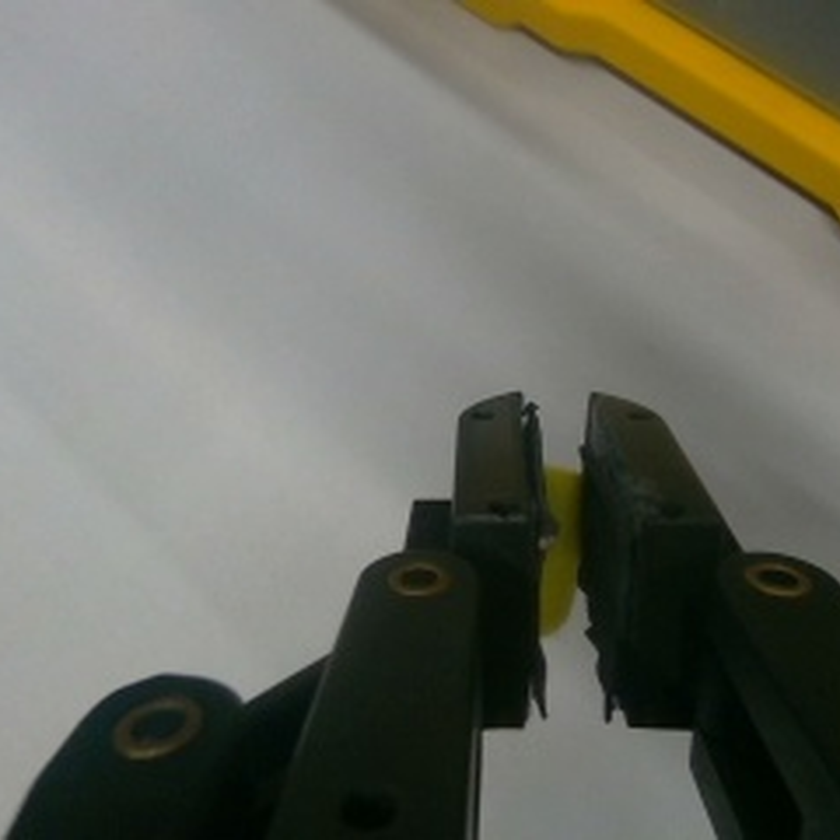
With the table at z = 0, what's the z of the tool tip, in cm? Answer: The tips are 7.7cm up.
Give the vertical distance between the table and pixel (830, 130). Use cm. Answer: It's 2.5cm up.
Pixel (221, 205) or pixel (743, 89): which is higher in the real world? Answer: It's pixel (743, 89).
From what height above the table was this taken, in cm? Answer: The camera is at 18.8cm.
